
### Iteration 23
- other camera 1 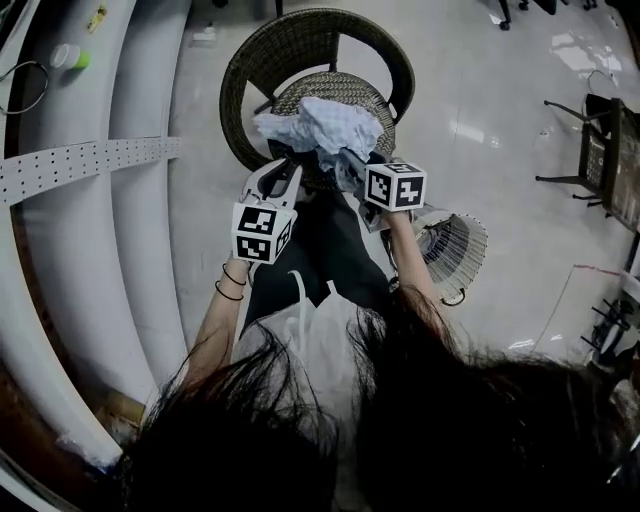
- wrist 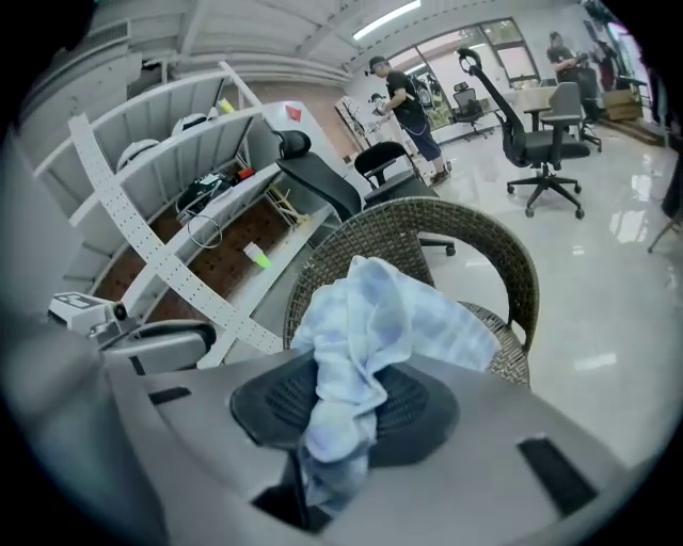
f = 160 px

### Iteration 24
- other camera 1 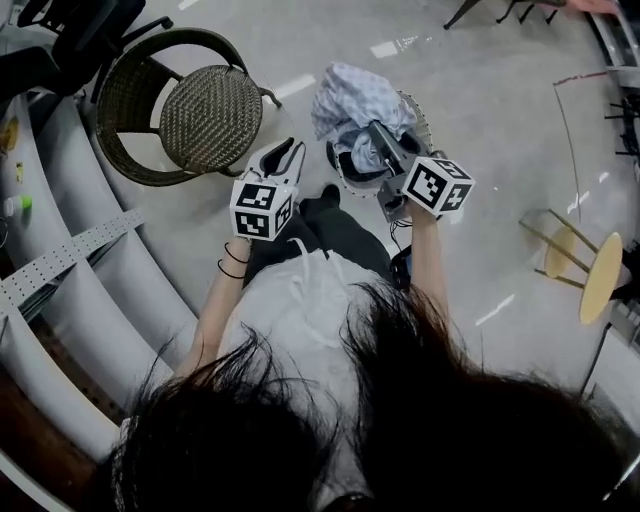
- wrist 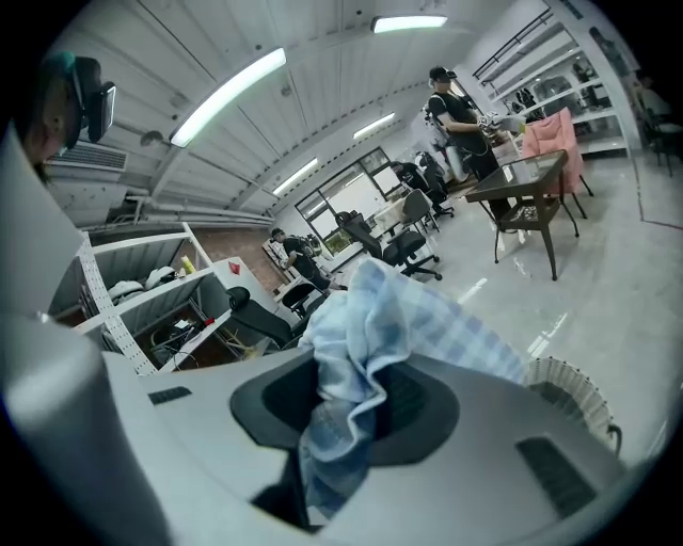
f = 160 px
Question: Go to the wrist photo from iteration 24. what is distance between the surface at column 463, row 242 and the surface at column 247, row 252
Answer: That's roughly 3.82m.

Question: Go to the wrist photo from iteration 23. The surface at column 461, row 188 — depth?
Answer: The depth is 1.39m.

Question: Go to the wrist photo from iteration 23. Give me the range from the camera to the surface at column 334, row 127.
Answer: About 2.32m from the camera.

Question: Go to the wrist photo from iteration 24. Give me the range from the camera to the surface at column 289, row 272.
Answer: That's 3.71m.

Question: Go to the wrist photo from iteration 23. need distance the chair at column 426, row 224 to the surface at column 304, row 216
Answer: About 0.91m apart.

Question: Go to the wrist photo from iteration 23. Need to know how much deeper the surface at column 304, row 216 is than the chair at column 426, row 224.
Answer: Estimated 0.73m.

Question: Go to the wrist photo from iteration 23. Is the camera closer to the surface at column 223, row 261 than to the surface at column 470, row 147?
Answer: yes

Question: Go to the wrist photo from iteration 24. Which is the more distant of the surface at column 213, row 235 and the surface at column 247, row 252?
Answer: It would be the surface at column 247, row 252.

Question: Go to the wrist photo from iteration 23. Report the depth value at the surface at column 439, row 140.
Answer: The camera is 3.00m from the surface at column 439, row 140.

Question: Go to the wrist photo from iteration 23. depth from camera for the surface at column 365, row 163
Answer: 1.18m, roughly.

